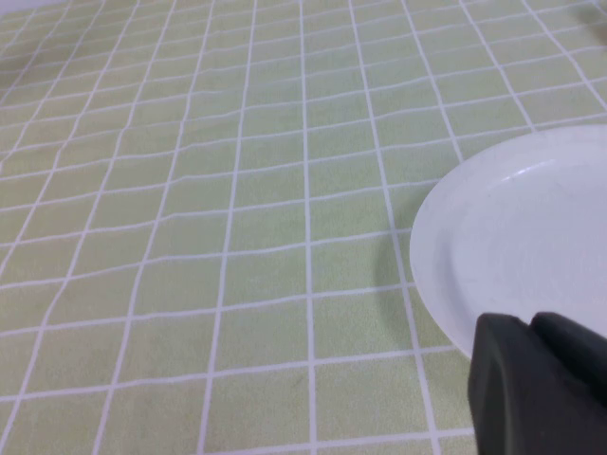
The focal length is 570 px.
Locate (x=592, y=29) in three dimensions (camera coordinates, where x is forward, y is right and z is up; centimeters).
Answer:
(43.7, 22.0, 15.9)

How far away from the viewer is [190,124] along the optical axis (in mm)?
444

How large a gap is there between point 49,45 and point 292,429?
547 mm

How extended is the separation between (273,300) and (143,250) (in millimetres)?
96

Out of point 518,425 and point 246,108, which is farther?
point 246,108

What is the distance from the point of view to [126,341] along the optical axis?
0.963ft

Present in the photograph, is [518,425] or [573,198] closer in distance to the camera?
[518,425]

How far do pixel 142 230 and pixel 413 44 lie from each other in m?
0.27

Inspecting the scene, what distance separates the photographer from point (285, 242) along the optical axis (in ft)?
1.07

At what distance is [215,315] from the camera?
29.6cm

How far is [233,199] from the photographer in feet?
1.20

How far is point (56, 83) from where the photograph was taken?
54.4 cm

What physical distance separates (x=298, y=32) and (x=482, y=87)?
200 millimetres

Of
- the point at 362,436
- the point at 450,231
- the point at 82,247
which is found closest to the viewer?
the point at 362,436

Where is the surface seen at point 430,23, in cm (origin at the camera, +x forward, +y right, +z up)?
(49.7, 11.1, 18.7)

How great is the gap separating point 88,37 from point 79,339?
432 millimetres

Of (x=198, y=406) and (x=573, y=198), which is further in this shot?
(x=573, y=198)

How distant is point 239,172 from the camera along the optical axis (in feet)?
1.26

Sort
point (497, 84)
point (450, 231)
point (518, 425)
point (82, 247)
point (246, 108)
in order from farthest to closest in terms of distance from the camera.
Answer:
point (246, 108) → point (497, 84) → point (82, 247) → point (450, 231) → point (518, 425)

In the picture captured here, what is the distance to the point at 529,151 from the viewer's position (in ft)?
1.06

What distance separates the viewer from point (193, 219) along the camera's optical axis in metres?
0.36

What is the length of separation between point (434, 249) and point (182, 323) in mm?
134

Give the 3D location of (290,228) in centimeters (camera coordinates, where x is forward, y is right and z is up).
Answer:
(33.5, -0.6, 0.7)
